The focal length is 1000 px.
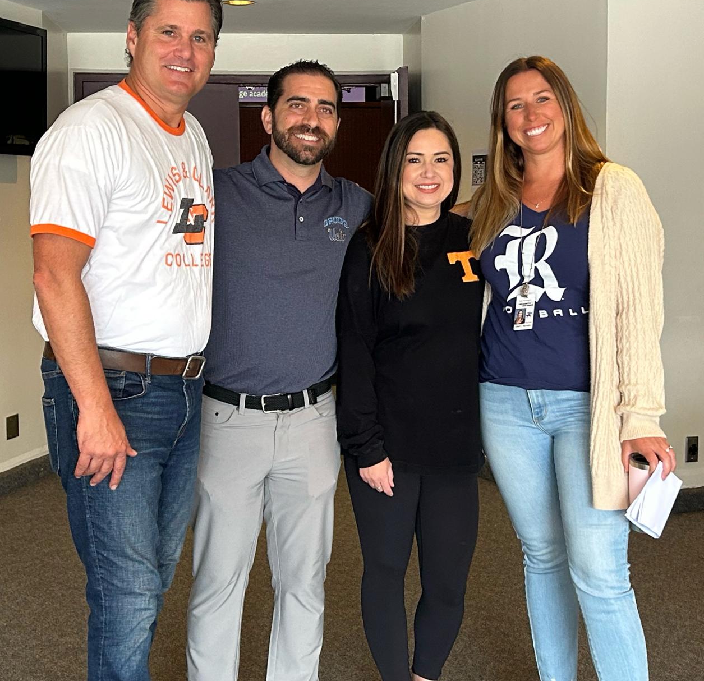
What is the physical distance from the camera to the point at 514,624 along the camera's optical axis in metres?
3.25

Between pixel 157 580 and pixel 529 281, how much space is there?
1012 mm

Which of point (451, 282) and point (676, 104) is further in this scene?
point (676, 104)

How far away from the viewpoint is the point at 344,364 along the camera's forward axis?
226 centimetres

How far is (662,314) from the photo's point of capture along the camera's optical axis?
2.15 metres

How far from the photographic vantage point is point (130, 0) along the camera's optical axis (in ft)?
16.1

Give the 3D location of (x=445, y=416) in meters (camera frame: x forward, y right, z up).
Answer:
(2.28, 0.21, -0.17)

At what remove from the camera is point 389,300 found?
7.40 ft

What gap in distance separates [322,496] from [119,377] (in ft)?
2.03

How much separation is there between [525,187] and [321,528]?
3.04ft

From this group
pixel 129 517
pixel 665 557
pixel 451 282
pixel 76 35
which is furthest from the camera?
pixel 76 35

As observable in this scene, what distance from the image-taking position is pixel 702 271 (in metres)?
4.49

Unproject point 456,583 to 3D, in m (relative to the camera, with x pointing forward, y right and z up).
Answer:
(2.37, 0.25, -0.58)

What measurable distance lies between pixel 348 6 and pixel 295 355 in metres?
3.47

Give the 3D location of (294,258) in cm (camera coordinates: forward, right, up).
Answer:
(226, -13, 18)

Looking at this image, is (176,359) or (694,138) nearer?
(176,359)

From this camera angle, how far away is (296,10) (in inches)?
209

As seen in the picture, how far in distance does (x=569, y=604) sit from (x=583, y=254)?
86 cm

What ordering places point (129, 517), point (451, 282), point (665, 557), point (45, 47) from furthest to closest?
point (45, 47) → point (665, 557) → point (451, 282) → point (129, 517)

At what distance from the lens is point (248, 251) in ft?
7.35

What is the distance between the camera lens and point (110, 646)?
1.94 metres

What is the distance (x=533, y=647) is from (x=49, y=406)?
1.63m
